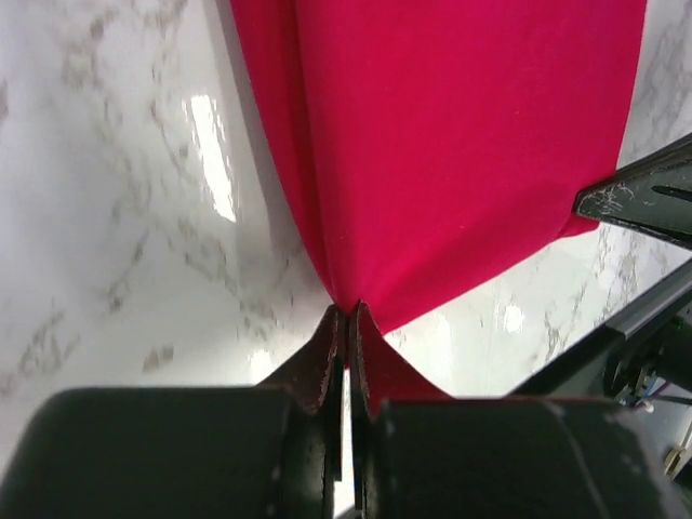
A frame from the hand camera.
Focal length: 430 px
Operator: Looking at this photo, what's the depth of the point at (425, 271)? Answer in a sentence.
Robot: The distance from the camera to the point at (425, 271) is 17.3 centimeters.
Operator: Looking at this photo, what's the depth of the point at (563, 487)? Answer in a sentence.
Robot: The distance from the camera to the point at (563, 487) is 2.9 centimeters.
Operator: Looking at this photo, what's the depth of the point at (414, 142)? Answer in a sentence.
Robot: The distance from the camera to the point at (414, 142) is 15.3 centimeters.
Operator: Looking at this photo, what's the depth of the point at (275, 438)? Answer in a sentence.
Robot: The distance from the camera to the point at (275, 438) is 3.3 centimeters.
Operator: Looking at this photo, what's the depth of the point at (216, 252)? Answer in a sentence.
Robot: The distance from the camera to the point at (216, 252) is 13.3 centimeters.
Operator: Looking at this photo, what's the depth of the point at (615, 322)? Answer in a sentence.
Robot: The distance from the camera to the point at (615, 322) is 37.2 centimeters.
